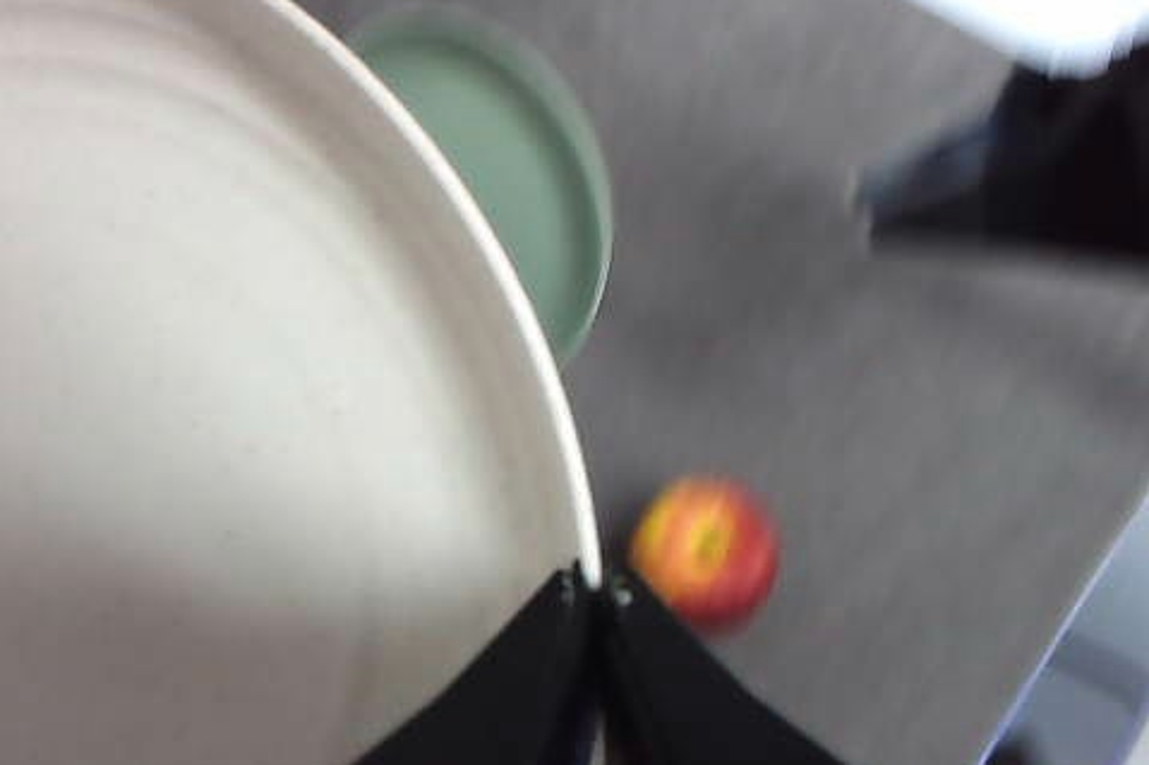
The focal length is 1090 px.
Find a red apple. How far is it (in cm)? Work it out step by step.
Position in the image: (706, 550)
Endpoints: (656, 497), (761, 602)
Size in pixels = √((761 − 656)² + (602 − 497)²) = 148 px
Real size ≈ 6.7 cm
Depth = focal length × real size / size in pixels = 1090 × 6.7 / 148 = 49.3 cm
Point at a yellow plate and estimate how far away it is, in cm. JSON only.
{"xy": [121, 401], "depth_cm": 16.4}
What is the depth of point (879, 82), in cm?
82.8
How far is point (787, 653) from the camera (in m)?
0.545
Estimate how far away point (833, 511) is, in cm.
59.8
